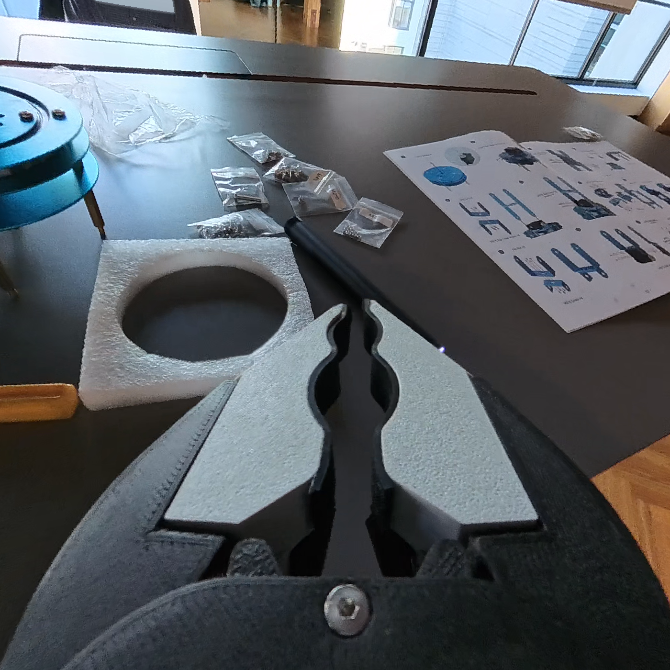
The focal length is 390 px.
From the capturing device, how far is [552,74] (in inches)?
175.61

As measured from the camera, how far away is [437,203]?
37.4 centimetres

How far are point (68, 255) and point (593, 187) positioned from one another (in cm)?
53.4

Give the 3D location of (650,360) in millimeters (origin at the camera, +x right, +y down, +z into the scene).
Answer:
(231, 18, 266)

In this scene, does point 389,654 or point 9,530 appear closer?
point 389,654

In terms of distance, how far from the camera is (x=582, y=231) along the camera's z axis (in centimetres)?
35.8

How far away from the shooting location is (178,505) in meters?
0.069

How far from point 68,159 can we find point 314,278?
0.150 meters

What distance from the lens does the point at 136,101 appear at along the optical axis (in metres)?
0.404

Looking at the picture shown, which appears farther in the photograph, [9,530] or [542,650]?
[9,530]

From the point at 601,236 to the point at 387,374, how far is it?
14.54 inches

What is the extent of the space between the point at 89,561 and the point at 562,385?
0.258m

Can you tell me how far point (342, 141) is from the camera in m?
0.438

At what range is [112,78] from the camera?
0.456m

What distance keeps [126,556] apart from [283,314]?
7.57 inches

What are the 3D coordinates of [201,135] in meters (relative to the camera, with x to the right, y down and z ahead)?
(-0.130, -0.198, 0.396)

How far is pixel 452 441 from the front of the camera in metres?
0.077

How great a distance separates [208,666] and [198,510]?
0.98 inches

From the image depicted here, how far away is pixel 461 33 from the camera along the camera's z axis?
3.733m

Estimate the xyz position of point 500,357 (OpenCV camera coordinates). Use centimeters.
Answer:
(11.2, 1.5, 24.9)
